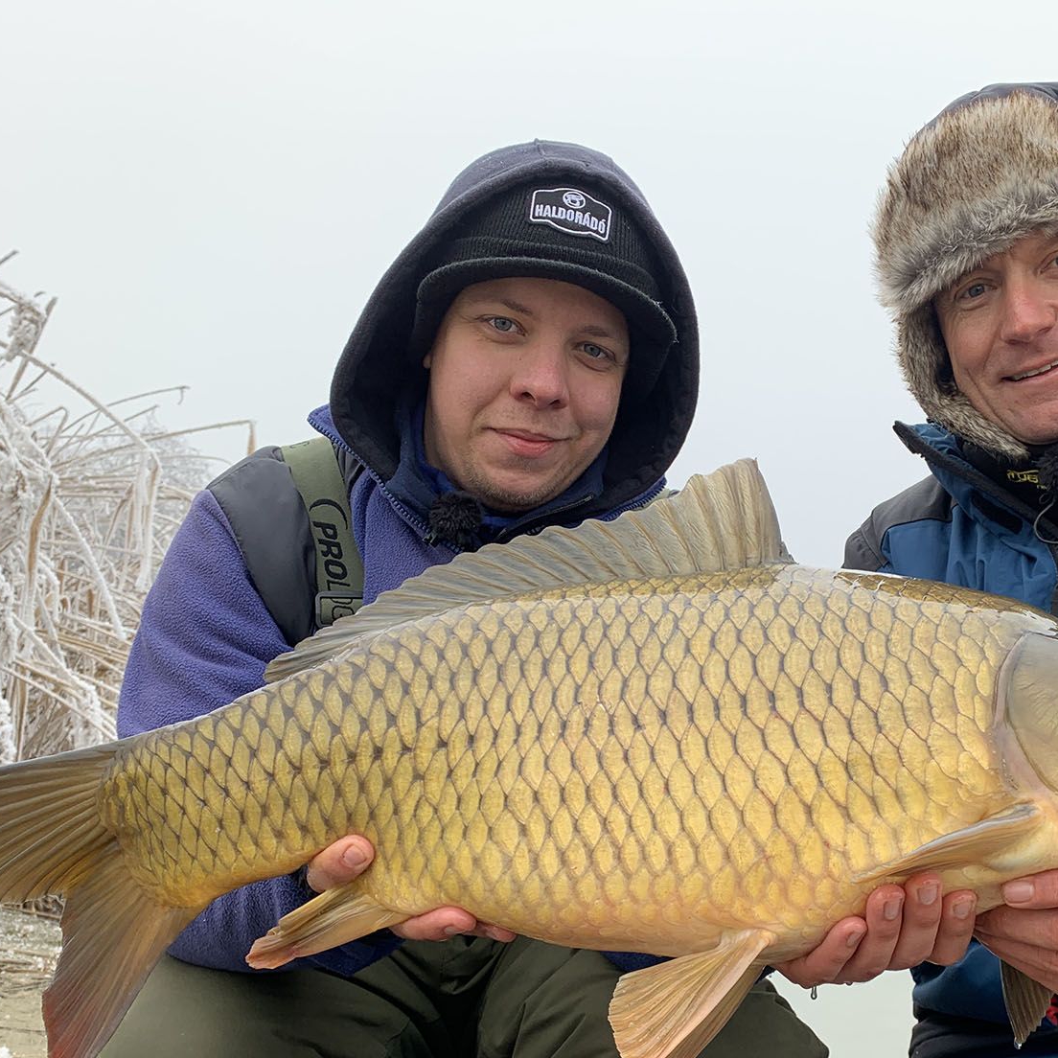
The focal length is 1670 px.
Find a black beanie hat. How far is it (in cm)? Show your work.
Position in the image: (560, 256)
Endpoints: (447, 241), (662, 289)
Size in the image = sqrt((662 - 447)**2 + (289 - 241)**2) = 220 px
Physical size ~ 18.7 cm
Depth = focal length * physical size / size in the image = 1670 * 18.7 / 220 = 141.9 cm
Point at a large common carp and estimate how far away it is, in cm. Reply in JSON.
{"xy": [609, 771], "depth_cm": 103.8}
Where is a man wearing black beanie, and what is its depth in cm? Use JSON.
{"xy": [462, 1007], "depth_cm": 136.1}
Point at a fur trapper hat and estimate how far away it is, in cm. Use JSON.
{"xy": [1014, 197], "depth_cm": 141.6}
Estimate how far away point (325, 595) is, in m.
1.321
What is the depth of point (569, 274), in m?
1.391
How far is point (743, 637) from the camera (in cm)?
104.6
